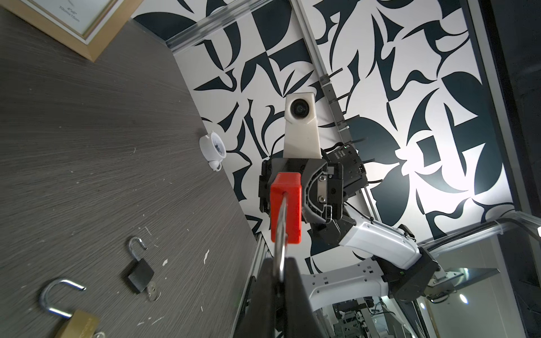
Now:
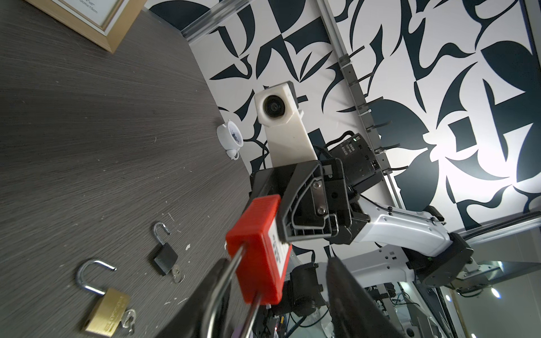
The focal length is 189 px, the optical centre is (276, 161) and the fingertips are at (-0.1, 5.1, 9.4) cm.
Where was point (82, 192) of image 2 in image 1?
[51, 206]
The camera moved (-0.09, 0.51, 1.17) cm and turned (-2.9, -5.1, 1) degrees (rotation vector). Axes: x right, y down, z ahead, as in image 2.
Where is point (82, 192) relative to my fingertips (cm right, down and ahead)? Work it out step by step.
Same point in image 1: (51, 206)
Lens distortion: small
Corrected for the turn = (51, 206) rotated by (2.9, 5.1, -1) degrees = (90, 196)
Shift in x = 90 - 82 = 8 px, too small to triangulate
Depth by eye: about 21.9 cm
Right of the camera: about -22.6 cm
Down from the camera: about 3.4 cm
From the fingertips = (right, down, depth) - fingertips = (-22.6, 3.4, 21.9) - (-0.1, 5.1, 9.4) = (-22.5, -1.7, 12.5) cm
If I closed now, would that point be between the fingertips? no
